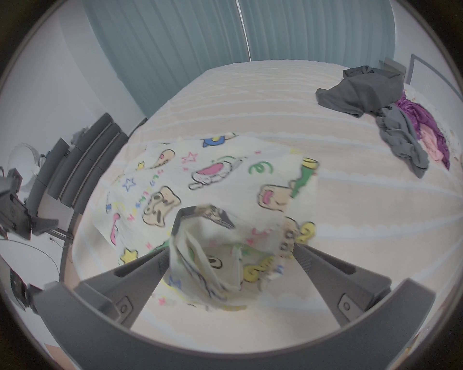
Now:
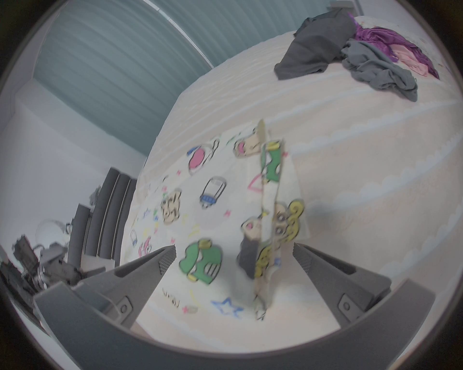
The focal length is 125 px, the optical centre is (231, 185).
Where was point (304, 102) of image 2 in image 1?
[336, 136]
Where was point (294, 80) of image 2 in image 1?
[331, 112]
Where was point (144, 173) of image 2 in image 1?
[142, 130]
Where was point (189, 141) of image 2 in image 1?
[209, 118]
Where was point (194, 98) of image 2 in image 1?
[223, 80]
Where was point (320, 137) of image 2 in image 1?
[341, 173]
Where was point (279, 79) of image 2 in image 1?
[319, 103]
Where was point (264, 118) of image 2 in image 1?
[300, 132]
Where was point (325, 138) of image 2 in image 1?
[345, 175]
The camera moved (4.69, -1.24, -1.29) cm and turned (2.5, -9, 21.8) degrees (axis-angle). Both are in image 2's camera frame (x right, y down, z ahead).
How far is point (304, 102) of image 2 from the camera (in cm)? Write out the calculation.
Match in image 1: (336, 136)
Lens distortion: too large to triangulate
Depth by eye: about 16.2 cm
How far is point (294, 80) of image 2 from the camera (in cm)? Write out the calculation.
Match in image 1: (331, 112)
Lens distortion: too large to triangulate
Depth by eye: about 19.9 cm
